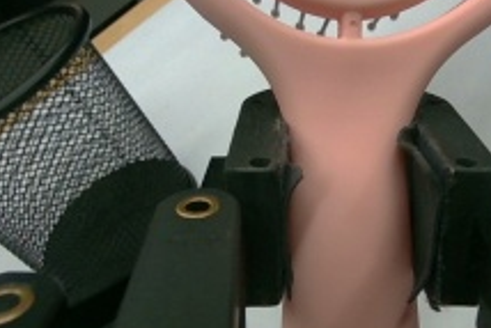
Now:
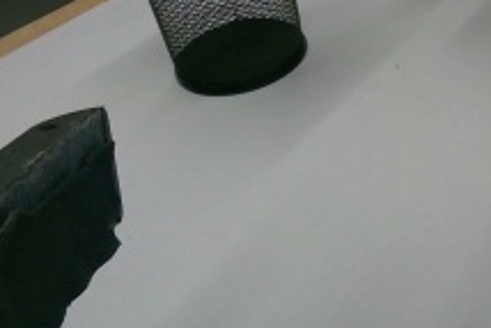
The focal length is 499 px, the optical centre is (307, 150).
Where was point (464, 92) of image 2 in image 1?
hidden
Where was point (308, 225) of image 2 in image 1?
out of view
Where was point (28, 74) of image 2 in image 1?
out of view
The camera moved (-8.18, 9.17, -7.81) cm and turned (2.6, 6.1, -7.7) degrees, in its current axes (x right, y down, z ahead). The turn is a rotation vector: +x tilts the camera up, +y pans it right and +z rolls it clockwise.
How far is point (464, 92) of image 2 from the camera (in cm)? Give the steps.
Same point in image 1: hidden, so can't triangulate
Estimated depth ≈ 24.7 cm
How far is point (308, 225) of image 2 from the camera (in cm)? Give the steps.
Same point in image 1: out of view, so can't triangulate
Estimated depth ≈ 19.6 cm
